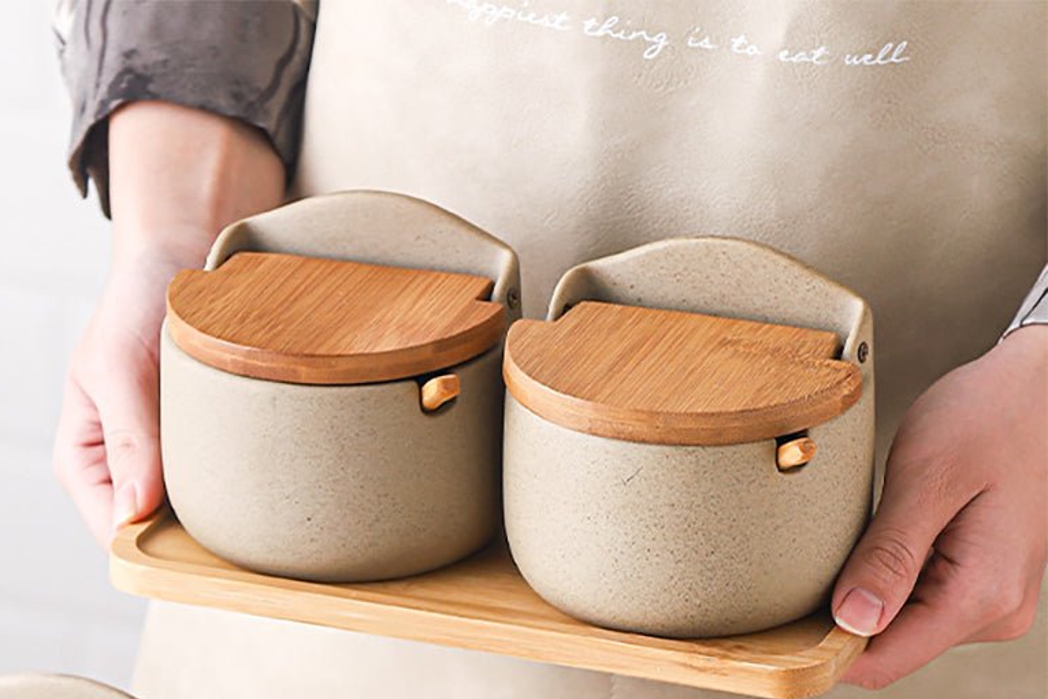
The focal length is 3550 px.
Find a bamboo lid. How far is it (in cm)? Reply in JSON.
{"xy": [676, 375], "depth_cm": 94.8}
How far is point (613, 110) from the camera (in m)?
1.13
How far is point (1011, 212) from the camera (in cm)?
112.3
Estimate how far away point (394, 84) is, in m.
1.17
